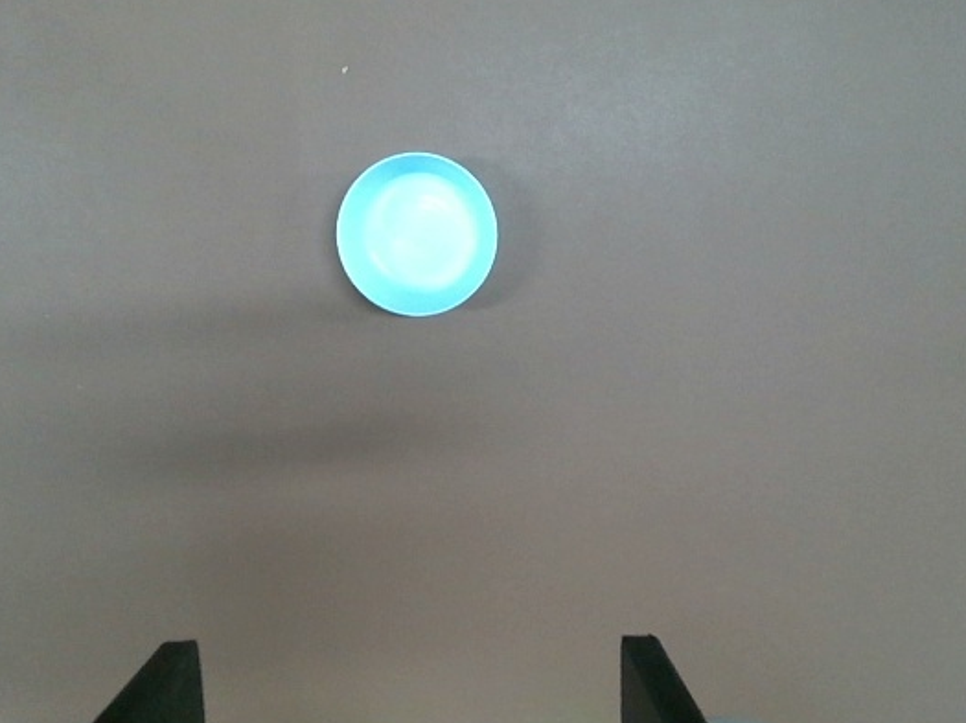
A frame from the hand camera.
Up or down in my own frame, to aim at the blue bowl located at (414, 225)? up
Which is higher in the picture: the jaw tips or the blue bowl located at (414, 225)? the blue bowl located at (414, 225)
